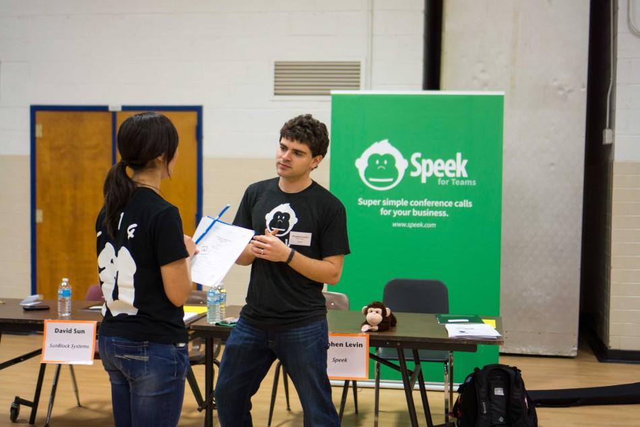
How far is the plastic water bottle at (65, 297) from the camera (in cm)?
355.9
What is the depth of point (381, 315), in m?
3.19
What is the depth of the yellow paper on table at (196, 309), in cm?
382.0
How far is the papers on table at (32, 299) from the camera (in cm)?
376.0
